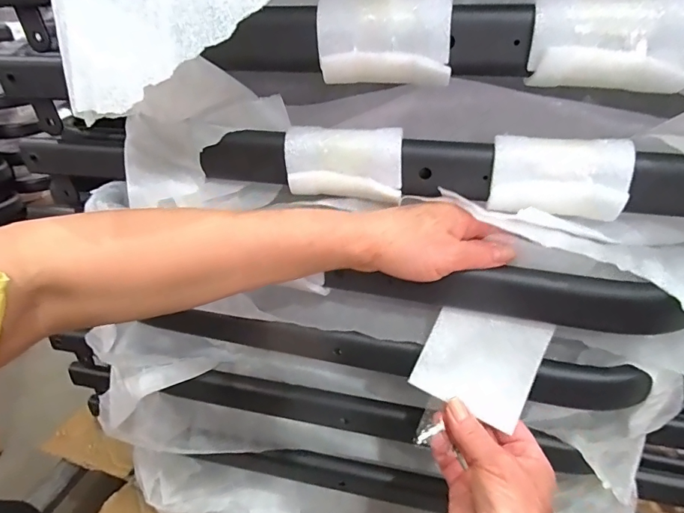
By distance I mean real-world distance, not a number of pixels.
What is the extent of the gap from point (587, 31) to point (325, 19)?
0.15 metres

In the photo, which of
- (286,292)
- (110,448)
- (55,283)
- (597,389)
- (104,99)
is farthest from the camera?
(110,448)

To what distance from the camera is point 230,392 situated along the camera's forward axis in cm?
45.3

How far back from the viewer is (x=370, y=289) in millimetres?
351

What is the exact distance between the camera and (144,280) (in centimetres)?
25.5

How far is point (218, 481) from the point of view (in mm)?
510

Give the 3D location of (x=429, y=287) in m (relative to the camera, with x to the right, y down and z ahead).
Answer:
(0.065, 0.023, 0.334)

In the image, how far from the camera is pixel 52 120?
0.48 meters

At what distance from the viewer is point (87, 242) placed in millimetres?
244

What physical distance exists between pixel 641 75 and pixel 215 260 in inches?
10.64

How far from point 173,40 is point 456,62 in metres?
0.17

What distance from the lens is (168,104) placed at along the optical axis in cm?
30.3

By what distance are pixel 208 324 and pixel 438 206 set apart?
0.804ft

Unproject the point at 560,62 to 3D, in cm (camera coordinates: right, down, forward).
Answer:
(12.5, -11.1, 25.5)

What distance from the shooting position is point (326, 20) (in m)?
0.28

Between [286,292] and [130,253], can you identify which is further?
[286,292]

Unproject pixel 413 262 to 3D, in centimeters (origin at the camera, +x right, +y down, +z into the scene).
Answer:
(4.6, 0.4, 28.6)

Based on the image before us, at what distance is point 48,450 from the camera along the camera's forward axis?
2.180ft

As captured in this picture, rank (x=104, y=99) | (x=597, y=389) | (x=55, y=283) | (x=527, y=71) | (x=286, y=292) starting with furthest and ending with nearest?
(x=286, y=292) > (x=597, y=389) > (x=527, y=71) > (x=55, y=283) > (x=104, y=99)

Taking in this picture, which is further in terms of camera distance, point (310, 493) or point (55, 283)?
point (310, 493)

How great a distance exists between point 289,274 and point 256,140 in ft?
0.35

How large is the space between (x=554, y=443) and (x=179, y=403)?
39.9 cm

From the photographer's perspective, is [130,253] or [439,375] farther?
[439,375]
